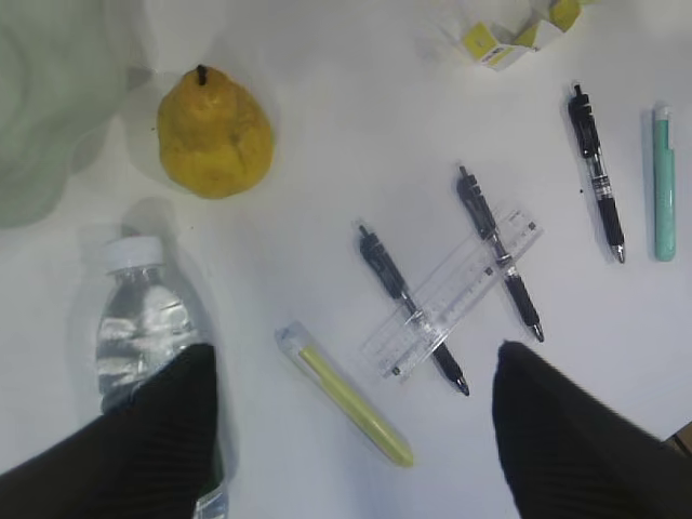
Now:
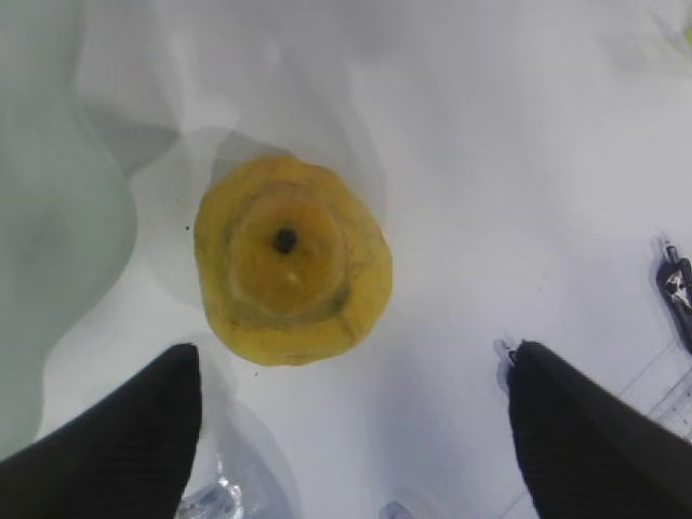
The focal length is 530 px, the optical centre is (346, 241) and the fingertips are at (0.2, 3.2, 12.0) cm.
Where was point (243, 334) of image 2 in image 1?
[182, 157]
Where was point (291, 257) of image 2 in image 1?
[205, 86]
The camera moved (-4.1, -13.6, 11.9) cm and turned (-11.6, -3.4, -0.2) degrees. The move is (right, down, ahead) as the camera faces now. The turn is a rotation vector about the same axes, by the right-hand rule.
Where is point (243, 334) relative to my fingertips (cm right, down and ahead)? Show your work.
In image 1: (182, 157)
Lens distortion: small
Corrected for the turn = (182, 157) rotated by (11.6, 3.4, 0.2) degrees = (209, 44)
Shift in y = 44 - 334 = -290 px
Pixels from centre = 44 - 241 = -197 px
Depth = (focal length × move down - pixels from centre × move ahead) / shift = (530 × (-13.6) - (-197) × 11.9) / (-290) = (-7208 - (-2344.3)) / (-290) = -4863.7 / (-290) = 16.8 cm
Right of the camera = (x - centre x) × depth / focal length = (243 - 346) × 16.8 / 530 = -3.3 cm
Down from the camera = (y - centre y) × depth / focal length = (334 - 241) × 16.8 / 530 = 2.9 cm
Offset = (right, down, depth) - fingertips = (-3.3, 2.9, 16.8) - (0.2, 3.2, 12.0) = (-3.5, -0.3, 4.8) cm
Would closing now pinch that exact spot? no
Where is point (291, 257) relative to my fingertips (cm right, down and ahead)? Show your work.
In image 1: (205, 86)
Lens distortion: small
Corrected for the turn = (205, 86) rotated by (11.6, 3.4, 0.2) degrees = (229, -37)
Shift in y = -37 - 257 = -294 px
Pixels from centre = -37 - 241 = -278 px
Depth = (focal length × move down - pixels from centre × move ahead) / shift = (530 × (-13.6) - (-278) × 11.9) / (-294) = (-7208 - (-3308.2)) / (-294) = -3899.8 / (-294) = 13.3 cm
Right of the camera = (x - centre x) × depth / focal length = (291 - 346) × 13.3 / 530 = -1.4 cm
Down from the camera = (y - centre y) × depth / focal length = (257 - 241) × 13.3 / 530 = 0.4 cm
Offset = (right, down, depth) - fingertips = (-1.4, 0.4, 13.3) - (0.2, 3.2, 12.0) = (-1.6, -2.8, 1.3) cm
Would closing now pinch that exact spot? no
